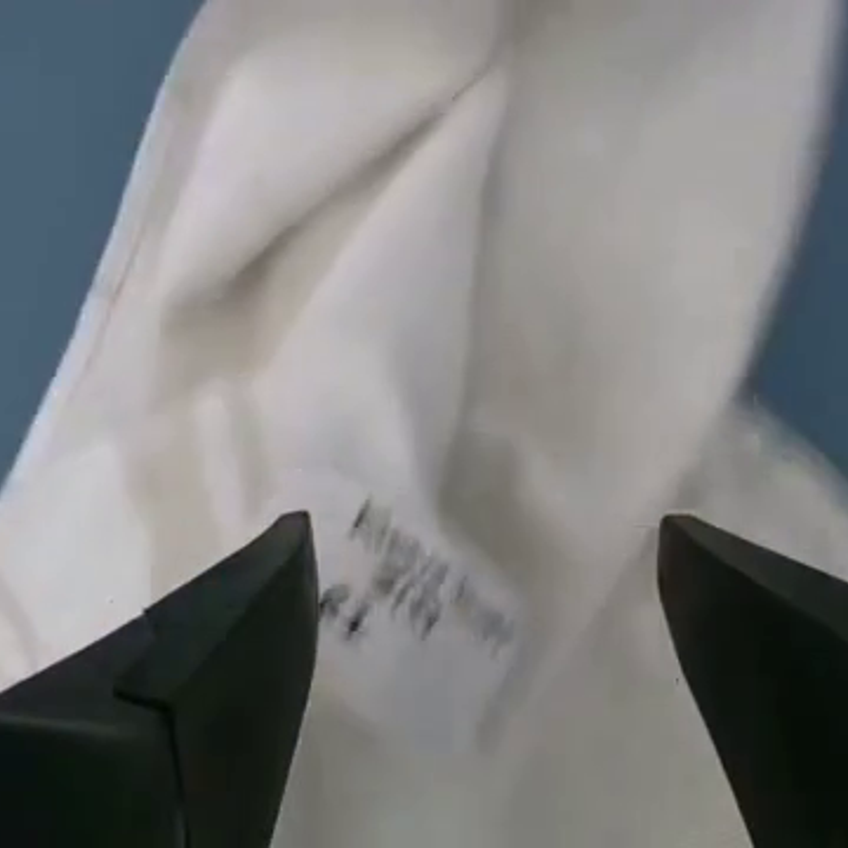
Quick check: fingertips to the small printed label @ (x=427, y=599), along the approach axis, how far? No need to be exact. 0.02 m.
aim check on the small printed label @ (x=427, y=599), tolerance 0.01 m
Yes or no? No.
